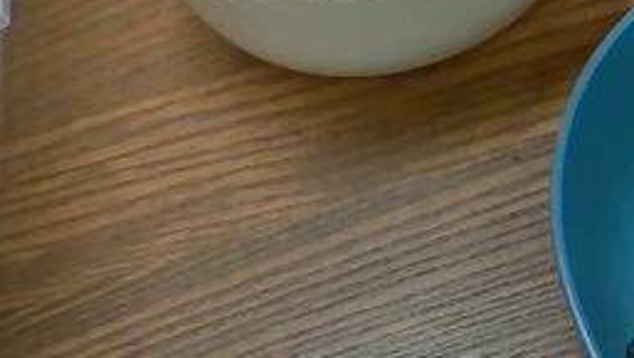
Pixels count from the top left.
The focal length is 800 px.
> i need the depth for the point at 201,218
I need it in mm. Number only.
269
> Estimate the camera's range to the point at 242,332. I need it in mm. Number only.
243
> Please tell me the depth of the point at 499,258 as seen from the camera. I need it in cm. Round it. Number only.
24
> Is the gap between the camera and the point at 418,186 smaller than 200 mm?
no
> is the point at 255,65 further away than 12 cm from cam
yes
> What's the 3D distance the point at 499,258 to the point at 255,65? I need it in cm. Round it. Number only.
12
